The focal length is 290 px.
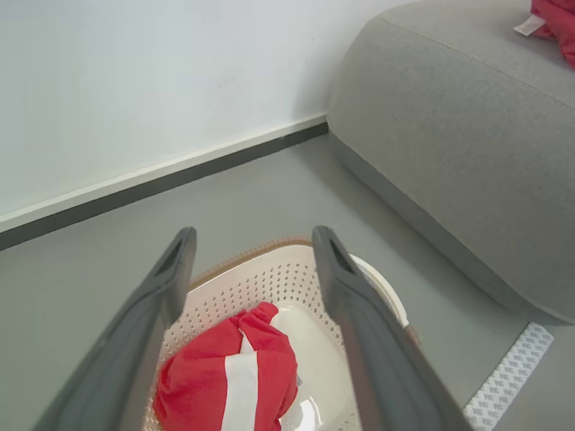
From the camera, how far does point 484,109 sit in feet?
1.345

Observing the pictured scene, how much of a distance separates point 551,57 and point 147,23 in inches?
20.98

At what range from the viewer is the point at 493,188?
418 mm

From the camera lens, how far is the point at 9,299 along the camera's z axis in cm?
39.6

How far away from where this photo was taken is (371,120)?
542mm

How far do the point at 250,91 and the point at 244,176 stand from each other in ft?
0.580

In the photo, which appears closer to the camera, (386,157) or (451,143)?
(451,143)

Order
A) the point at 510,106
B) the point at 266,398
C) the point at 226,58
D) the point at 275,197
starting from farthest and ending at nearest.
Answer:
the point at 275,197
the point at 226,58
the point at 510,106
the point at 266,398

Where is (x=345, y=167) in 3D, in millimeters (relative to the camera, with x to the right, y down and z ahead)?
(134, -113, 719)

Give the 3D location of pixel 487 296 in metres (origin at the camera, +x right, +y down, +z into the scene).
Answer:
(0.348, 0.141, 0.538)

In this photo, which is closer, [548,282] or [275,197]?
[548,282]

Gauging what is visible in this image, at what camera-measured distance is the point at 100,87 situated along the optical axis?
0.407 metres

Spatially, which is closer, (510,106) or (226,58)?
(510,106)

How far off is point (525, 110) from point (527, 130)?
25 mm

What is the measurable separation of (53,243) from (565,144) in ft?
2.490

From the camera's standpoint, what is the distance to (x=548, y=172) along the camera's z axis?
370mm

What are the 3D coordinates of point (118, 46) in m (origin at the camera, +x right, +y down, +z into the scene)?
(-0.238, -0.240, 0.392)

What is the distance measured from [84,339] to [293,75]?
0.609m

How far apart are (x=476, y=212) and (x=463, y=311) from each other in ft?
0.595

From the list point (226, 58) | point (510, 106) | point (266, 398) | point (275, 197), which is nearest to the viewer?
point (266, 398)

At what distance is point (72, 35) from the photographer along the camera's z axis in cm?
34.9

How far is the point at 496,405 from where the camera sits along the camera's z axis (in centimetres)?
42.0

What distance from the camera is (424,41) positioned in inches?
18.06
